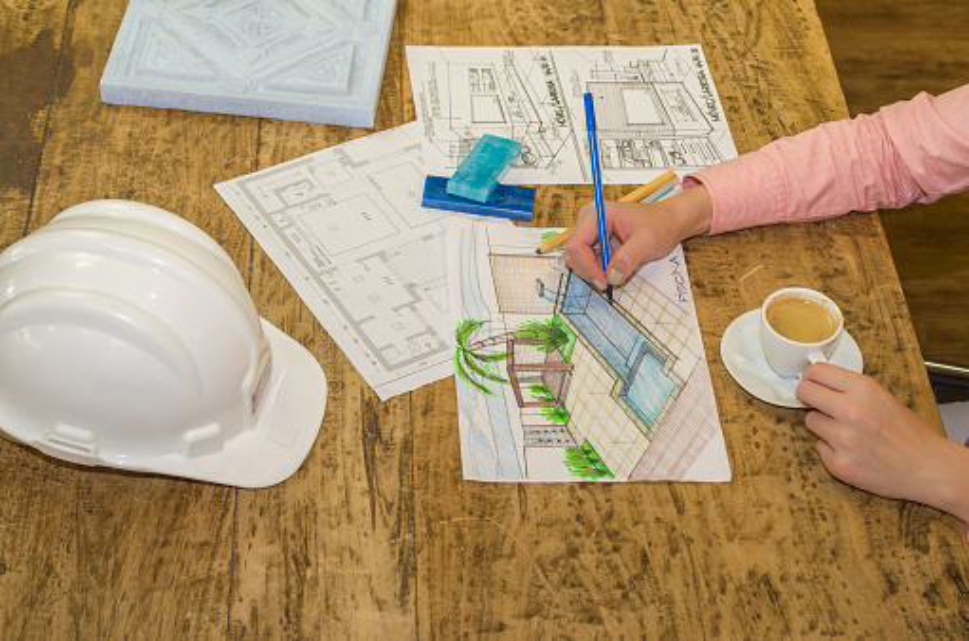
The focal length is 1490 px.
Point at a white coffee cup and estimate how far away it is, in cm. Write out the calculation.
Position in the image: (799, 329)
Opposite edges: (774, 370), (820, 293)
Size in pixels = √((820 - 774)² + (370 - 293)²) = 90 px
True size ≈ 7.0 cm
Depth = focal length × true size / size in pixels = 1490 × 7.0 / 90 = 115.9 cm
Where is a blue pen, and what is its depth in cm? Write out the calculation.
Position in the image: (598, 190)
Opposite edges: (588, 93), (609, 302)
Size in pixels = √((609 - 588)² + (302 - 93)²) = 210 px
True size ≈ 17.0 cm
Depth = focal length × true size / size in pixels = 1490 × 17.0 / 210 = 120.6 cm
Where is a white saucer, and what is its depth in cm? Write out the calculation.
Position in the image: (761, 370)
Opposite edges: (721, 355), (859, 372)
Size in pixels = √((859 - 721)² + (372 - 355)²) = 139 px
True size ≈ 10.9 cm
Depth = focal length × true size / size in pixels = 1490 × 10.9 / 139 = 116.8 cm
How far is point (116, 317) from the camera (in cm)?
98.7
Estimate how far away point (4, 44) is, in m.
1.335
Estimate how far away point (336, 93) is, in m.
1.300
